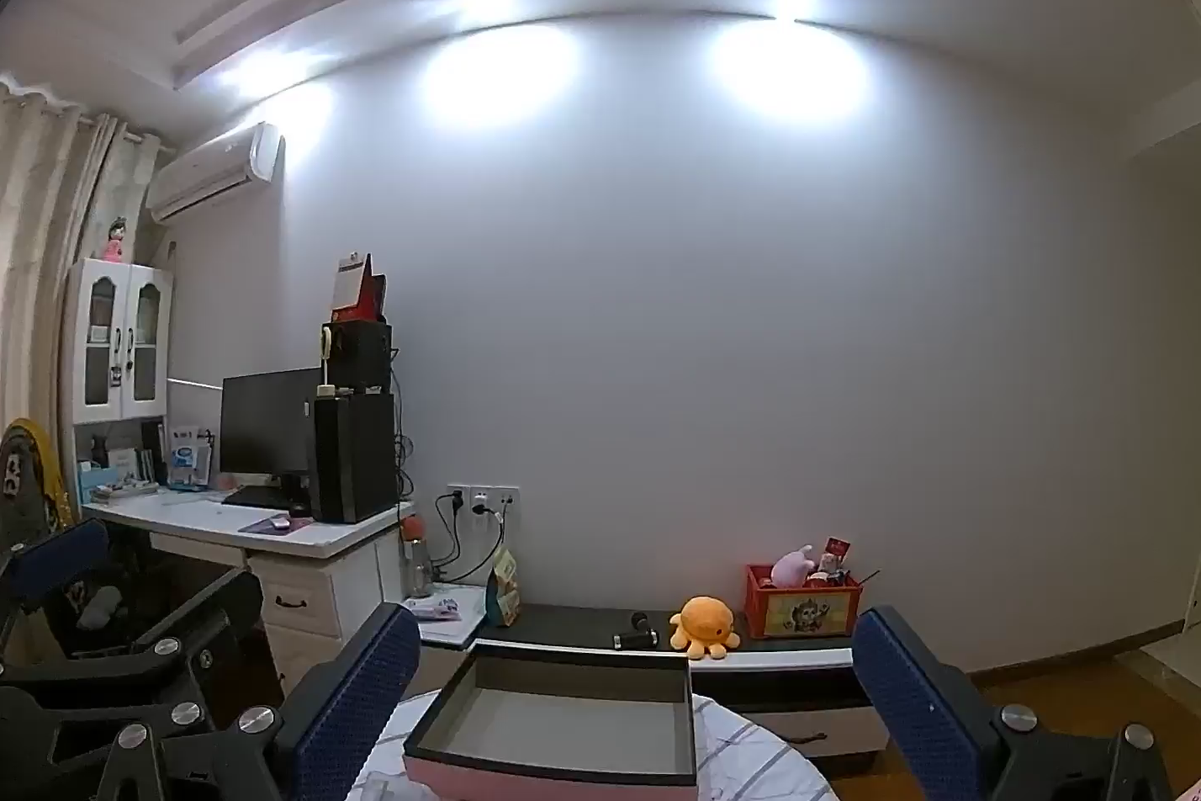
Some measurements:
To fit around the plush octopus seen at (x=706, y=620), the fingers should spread 155 millimeters.
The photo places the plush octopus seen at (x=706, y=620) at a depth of 1326 millimeters.
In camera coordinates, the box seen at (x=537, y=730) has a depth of 529 millimeters.
